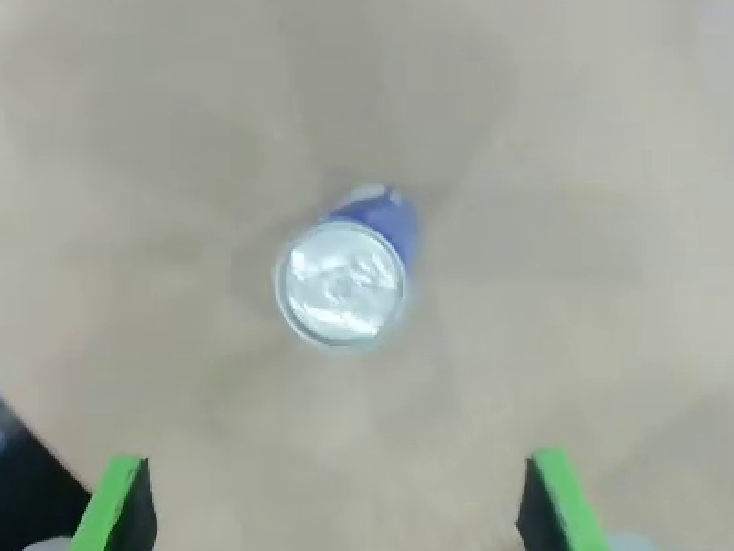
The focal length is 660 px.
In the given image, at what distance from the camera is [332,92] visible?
1.196 feet

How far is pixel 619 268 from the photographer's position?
14.62 inches

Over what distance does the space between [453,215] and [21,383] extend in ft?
1.062

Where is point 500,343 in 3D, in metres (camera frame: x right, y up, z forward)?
(0.080, -0.040, 0.389)

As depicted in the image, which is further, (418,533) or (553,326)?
(418,533)

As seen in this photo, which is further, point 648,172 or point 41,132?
point 41,132

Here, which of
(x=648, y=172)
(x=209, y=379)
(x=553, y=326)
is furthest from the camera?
(x=209, y=379)

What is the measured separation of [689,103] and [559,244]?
0.114 metres

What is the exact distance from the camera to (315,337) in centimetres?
26.4

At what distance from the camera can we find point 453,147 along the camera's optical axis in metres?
0.365

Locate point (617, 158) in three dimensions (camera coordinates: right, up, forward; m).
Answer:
(0.144, 0.066, 0.357)

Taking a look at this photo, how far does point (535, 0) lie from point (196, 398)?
319 millimetres

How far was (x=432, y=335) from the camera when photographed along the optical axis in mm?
392

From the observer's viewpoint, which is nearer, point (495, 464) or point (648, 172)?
point (648, 172)

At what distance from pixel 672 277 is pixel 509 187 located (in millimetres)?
114

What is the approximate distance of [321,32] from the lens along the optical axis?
35.7 centimetres

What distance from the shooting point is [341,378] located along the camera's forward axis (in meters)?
0.404

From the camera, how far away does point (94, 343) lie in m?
0.416

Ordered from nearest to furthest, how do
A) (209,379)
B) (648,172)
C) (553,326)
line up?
(648,172), (553,326), (209,379)

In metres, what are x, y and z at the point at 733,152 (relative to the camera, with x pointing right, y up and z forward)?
(0.218, 0.071, 0.349)

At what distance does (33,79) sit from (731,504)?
551 millimetres

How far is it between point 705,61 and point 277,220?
271 millimetres

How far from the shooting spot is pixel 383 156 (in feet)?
1.215
